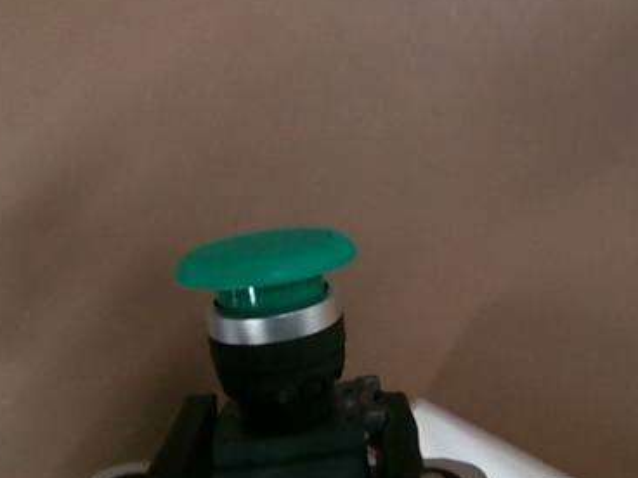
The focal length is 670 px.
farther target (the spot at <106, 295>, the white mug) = White mug not found
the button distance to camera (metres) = 0.136
